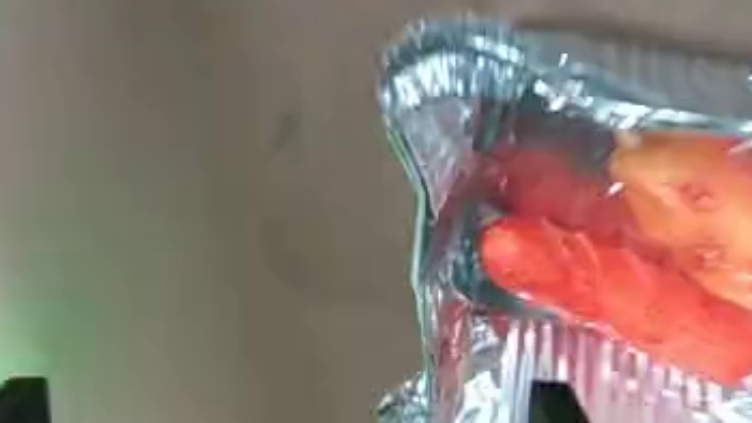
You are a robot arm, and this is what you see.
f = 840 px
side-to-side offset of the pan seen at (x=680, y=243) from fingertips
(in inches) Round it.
Roughly 4 in to the right for the pan seen at (x=680, y=243).
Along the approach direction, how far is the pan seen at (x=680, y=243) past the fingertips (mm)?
Around 92 mm to go.
